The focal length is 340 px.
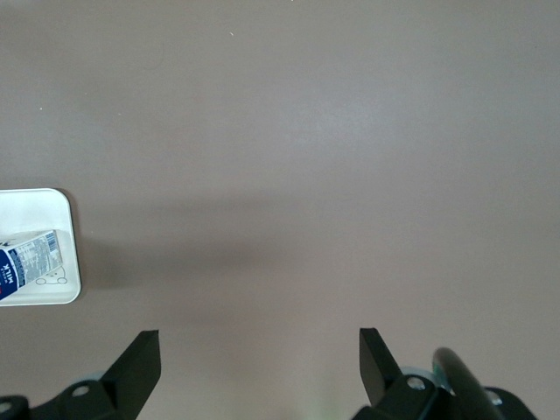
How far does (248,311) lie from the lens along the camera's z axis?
0.64 m

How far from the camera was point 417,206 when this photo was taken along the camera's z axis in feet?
1.99

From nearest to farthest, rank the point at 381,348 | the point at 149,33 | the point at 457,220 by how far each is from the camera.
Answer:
the point at 381,348
the point at 149,33
the point at 457,220

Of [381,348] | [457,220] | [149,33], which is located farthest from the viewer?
[457,220]

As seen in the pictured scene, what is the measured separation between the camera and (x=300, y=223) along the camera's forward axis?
0.61 meters

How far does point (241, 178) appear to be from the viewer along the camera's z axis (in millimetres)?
603

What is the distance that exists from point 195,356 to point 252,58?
1.845ft

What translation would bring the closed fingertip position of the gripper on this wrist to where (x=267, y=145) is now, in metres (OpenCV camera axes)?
(-0.015, -0.175, 0.429)

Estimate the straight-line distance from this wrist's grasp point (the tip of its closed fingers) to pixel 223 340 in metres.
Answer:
0.53

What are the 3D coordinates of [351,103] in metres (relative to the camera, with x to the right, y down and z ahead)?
(0.119, -0.185, 0.580)

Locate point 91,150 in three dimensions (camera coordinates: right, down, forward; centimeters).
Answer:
(-33.9, -10.8, 59.8)

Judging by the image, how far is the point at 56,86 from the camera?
581 mm

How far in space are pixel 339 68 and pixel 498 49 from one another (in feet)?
0.88

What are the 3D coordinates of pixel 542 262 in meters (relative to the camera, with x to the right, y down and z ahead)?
(0.480, 0.094, 0.620)

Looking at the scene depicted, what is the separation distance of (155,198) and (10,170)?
26.7 centimetres

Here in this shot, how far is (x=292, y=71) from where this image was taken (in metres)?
0.57

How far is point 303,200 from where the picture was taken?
608 mm

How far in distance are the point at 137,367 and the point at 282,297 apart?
525mm

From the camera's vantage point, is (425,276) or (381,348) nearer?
(381,348)

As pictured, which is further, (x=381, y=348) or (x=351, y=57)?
(x=351, y=57)

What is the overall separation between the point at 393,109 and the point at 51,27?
59.7 centimetres

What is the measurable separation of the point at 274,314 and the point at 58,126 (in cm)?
51.6

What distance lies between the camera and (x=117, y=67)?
0.57 metres

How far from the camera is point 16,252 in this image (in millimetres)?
525

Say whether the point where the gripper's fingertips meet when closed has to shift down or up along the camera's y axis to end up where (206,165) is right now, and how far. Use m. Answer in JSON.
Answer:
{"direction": "up", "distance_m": 0.140}

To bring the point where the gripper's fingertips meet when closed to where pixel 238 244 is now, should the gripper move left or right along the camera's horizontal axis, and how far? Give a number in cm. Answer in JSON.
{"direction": "left", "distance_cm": 6.9}
